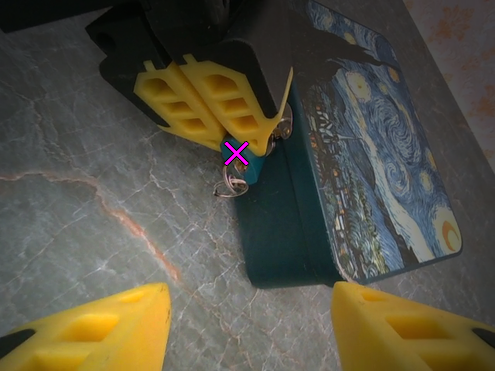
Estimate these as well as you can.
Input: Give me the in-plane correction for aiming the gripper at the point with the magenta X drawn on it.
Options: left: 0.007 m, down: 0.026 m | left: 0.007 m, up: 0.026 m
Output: left: 0.007 m, up: 0.026 m
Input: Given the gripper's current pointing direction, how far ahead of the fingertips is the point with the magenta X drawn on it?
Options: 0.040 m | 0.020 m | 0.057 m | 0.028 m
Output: 0.057 m
